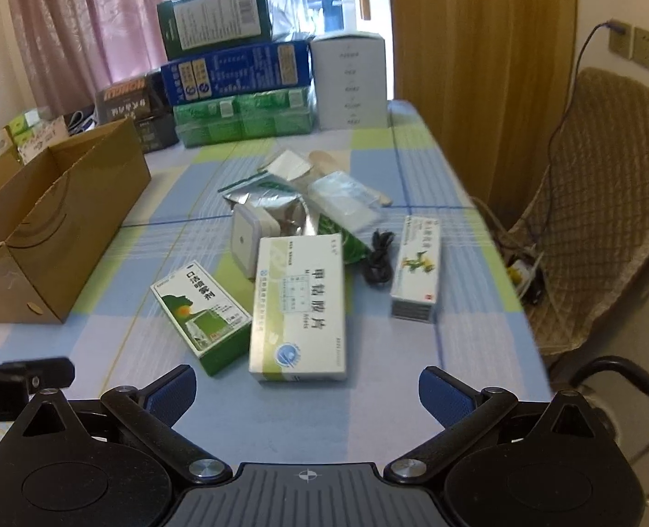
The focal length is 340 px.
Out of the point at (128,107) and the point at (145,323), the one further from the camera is the point at (128,107).
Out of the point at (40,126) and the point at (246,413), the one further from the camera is the point at (40,126).
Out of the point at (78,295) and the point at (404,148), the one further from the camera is the point at (404,148).
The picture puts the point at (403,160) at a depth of 51.6cm.
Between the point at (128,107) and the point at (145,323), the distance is 50.8cm.
